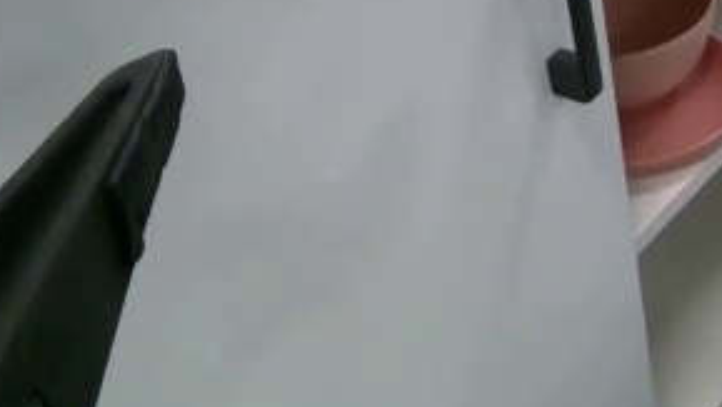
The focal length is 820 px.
The camera depth at pixel (488, 8) is 32 cm.
The distance between the lens and pixel (298, 213) is 29 cm.
For pixel (313, 228) versus pixel (655, 348), closer to the camera is pixel (313, 228).
Looking at pixel (385, 268) and pixel (176, 323), what sits nearer the lens is pixel (176, 323).
From the viewpoint of this photo, pixel (156, 295) is 26 cm away.
Going straight from pixel (156, 295) to pixel (655, 348) covers 62 cm.
